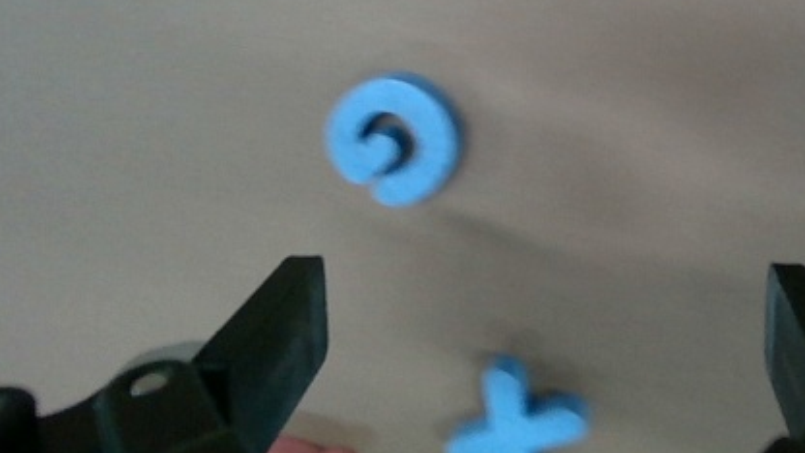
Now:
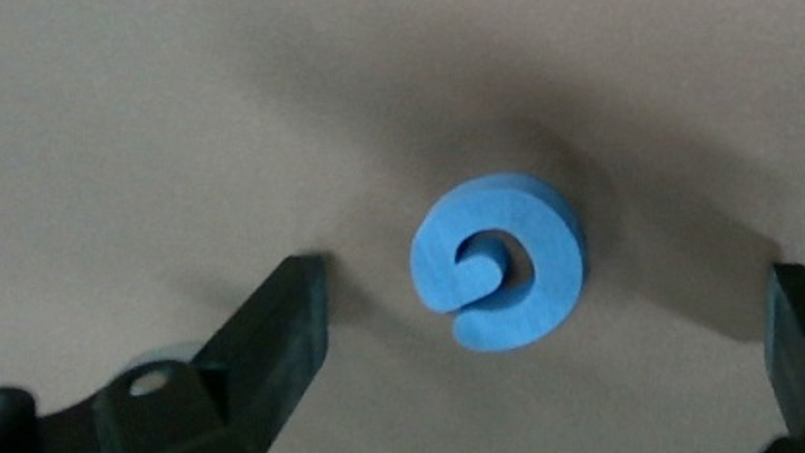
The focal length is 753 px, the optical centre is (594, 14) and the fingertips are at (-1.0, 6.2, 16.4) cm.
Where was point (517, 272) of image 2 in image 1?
[410, 143]
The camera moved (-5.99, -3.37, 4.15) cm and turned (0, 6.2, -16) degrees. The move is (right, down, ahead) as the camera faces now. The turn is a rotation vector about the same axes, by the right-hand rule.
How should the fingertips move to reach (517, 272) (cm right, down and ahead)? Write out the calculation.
Same point in image 1: (410, 143)
Lens distortion: small
With the camera's turn undone = (410, 143) rotated by (0, -6.2, 16) degrees = (292, 78)
Parallax in x = 292 - 517 = -225 px
Pixels from centre = 292 - 594 = -302 px
Depth = (focal length * move right - pixels from centre * move ahead) / parallax = (753 * (-5.99) - (-302) * 4.15) / (-225) = (-4510.47 - (-1253.3)) / (-225) = -3257.17 / (-225) = 14.5 cm
Right of the camera = (x - centre x) * depth / focal length = (517 - 594) * 14.5 / 753 = -1.5 cm
Down from the camera = (y - centre y) * depth / focal length = (272 - 14) * 14.5 / 753 = 5.0 cm
Offset = (right, down, depth) - fingertips = (-1.5, 5.0, 14.5) - (-1.0, 6.2, 16.4) = (-0.5, -1.2, -1.9) cm
Between the fingers? maybe
